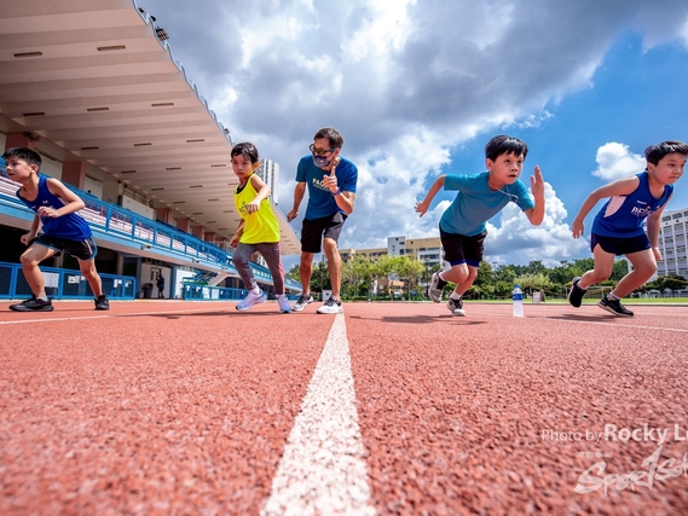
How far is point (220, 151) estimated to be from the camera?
644 inches

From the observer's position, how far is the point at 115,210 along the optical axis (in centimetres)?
1318

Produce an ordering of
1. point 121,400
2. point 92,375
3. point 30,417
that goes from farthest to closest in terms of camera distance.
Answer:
point 92,375
point 121,400
point 30,417

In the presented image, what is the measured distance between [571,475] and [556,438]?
0.44ft

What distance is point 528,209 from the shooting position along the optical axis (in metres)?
3.76

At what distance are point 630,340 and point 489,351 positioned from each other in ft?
3.35

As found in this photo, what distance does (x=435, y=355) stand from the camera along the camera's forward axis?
55.7 inches

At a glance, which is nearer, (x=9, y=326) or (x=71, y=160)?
(x=9, y=326)

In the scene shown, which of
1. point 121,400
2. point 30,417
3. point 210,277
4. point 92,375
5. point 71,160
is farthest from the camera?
point 210,277

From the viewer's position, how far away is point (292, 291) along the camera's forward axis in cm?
5711

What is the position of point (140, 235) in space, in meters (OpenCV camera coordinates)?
(-8.99, -1.02, 14.77)

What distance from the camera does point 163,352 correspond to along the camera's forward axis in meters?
1.41

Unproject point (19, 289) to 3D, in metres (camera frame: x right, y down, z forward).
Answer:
(-8.30, 0.80, 8.52)

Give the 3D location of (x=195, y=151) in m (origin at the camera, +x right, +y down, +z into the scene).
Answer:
(-7.23, -5.17, 16.24)

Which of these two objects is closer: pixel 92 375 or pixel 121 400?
pixel 121 400

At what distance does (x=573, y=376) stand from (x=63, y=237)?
4.94 meters

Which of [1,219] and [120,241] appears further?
[120,241]

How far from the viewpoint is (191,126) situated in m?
14.1

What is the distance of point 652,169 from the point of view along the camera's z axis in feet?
12.2

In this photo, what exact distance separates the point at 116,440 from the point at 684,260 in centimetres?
10981

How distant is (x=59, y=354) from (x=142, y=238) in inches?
615

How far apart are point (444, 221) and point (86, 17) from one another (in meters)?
10.6

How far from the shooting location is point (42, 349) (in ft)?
4.67
